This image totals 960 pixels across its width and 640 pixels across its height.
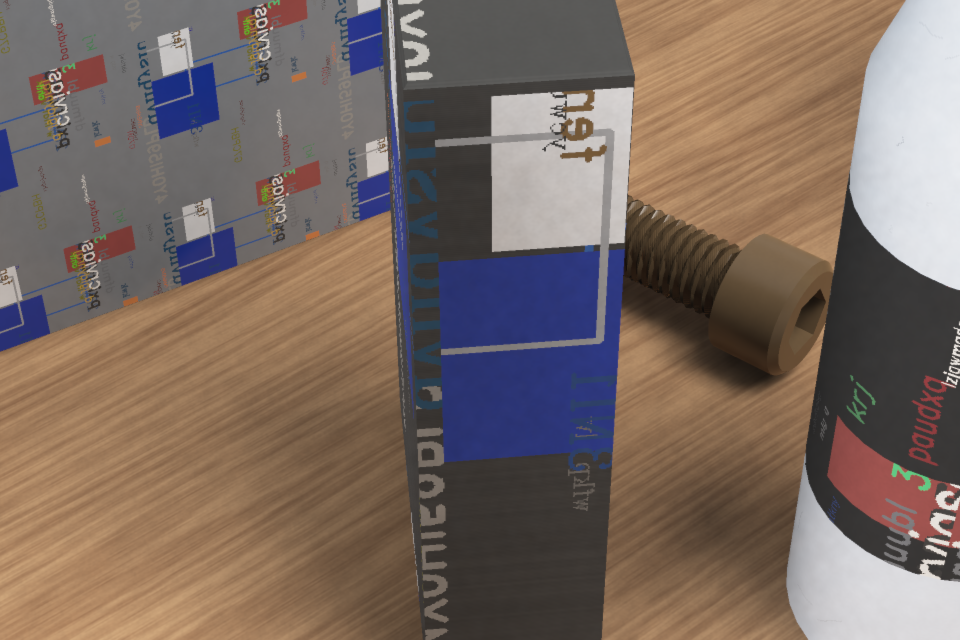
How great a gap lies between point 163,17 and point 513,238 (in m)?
0.158

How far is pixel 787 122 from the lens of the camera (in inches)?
22.14

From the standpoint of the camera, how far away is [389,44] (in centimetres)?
36.2

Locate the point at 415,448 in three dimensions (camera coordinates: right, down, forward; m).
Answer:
(-0.013, 0.025, 0.380)

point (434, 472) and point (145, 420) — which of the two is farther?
point (145, 420)

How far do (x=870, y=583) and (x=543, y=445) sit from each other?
0.080 meters

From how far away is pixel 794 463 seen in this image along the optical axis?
1.528 ft

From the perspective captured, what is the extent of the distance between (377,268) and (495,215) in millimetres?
191

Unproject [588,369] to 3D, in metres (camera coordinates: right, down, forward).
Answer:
(0.020, 0.009, 0.356)

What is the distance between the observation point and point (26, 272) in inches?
19.01

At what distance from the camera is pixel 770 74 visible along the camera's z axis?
1.901 feet

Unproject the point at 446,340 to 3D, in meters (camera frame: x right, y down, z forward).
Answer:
(-0.006, 0.004, 0.348)

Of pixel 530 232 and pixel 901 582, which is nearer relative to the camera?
pixel 530 232

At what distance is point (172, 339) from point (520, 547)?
0.145 m

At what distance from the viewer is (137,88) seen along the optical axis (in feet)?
1.528

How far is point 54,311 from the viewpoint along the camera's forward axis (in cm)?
49.5

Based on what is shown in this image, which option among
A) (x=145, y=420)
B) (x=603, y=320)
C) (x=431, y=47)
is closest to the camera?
(x=431, y=47)

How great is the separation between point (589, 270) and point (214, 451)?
0.523ft

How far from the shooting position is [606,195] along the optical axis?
12.93 inches

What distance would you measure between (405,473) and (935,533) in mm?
135

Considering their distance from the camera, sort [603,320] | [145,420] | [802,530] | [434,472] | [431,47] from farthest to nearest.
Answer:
[145,420] > [802,530] > [434,472] > [603,320] > [431,47]

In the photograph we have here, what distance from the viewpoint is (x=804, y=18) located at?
1.969 ft
